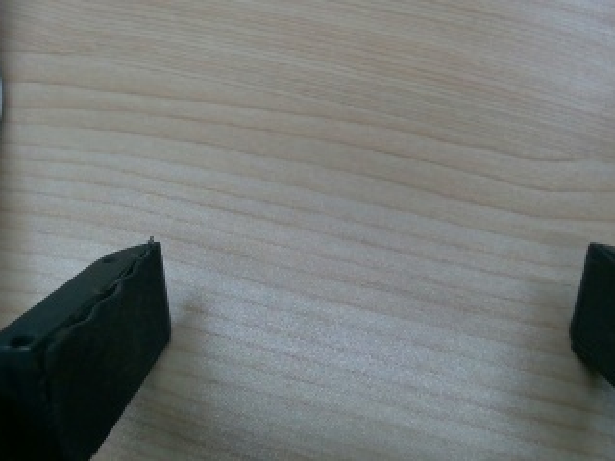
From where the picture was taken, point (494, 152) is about 12 centimetres away.
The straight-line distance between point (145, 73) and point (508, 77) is 12 centimetres.
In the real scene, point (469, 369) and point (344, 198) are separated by 5 centimetres, point to point.
